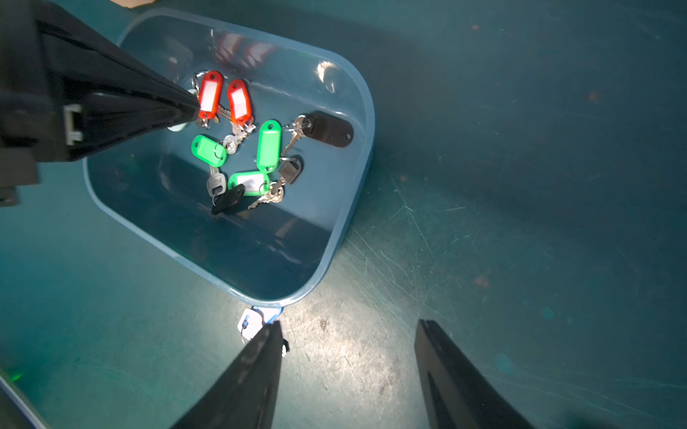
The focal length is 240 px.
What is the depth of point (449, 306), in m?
0.190
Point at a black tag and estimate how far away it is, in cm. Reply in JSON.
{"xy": [327, 128], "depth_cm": 21.9}
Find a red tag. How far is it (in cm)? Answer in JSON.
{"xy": [211, 87], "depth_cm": 24.5}
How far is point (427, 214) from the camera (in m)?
0.197
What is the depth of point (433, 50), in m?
0.202
